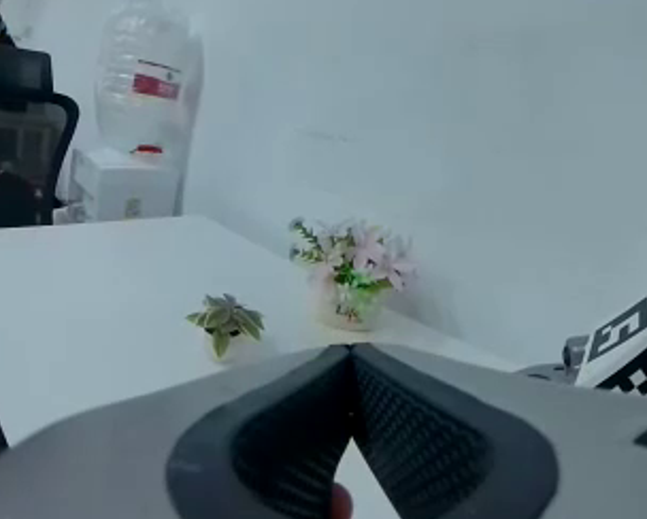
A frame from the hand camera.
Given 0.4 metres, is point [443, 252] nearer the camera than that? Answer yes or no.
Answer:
no
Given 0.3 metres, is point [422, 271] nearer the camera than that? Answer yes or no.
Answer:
no
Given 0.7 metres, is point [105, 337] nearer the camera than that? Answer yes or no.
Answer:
yes
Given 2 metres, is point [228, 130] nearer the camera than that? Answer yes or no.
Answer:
yes
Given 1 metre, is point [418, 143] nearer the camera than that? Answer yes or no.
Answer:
yes
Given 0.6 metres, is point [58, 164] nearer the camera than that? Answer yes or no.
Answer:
no
